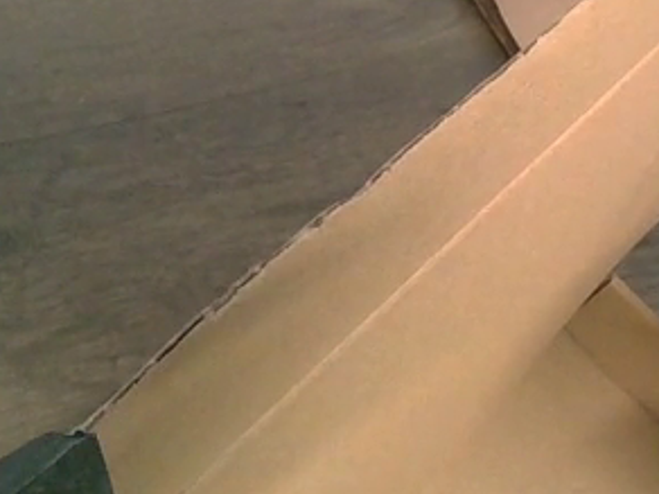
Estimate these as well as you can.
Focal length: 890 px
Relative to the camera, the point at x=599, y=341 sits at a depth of 459mm.
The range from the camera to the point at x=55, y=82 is 471mm.
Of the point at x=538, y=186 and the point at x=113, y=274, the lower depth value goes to the point at x=538, y=186.
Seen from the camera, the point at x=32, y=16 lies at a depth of 484mm.
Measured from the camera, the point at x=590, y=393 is 462mm away.
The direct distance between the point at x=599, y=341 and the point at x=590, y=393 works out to 28mm.
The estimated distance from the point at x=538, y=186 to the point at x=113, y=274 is 256mm.
